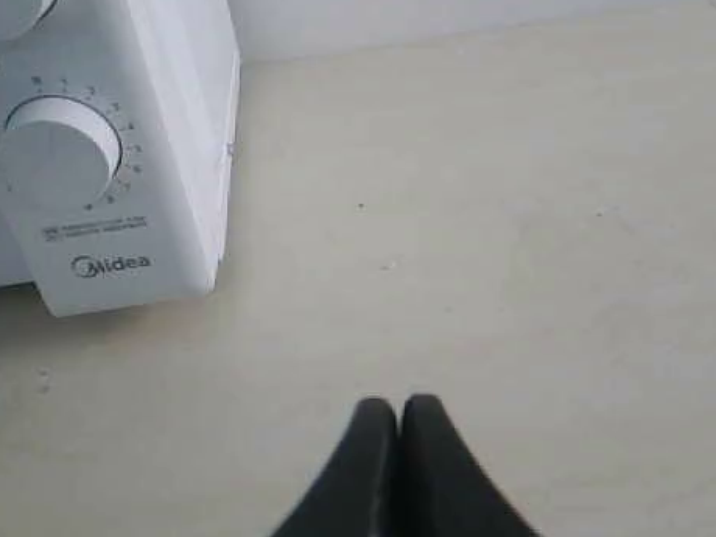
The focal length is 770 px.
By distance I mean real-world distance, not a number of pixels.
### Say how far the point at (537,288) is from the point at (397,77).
288 millimetres.

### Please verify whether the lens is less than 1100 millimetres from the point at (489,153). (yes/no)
Yes.

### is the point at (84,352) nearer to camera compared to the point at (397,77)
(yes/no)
Yes.

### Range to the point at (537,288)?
394 millimetres.

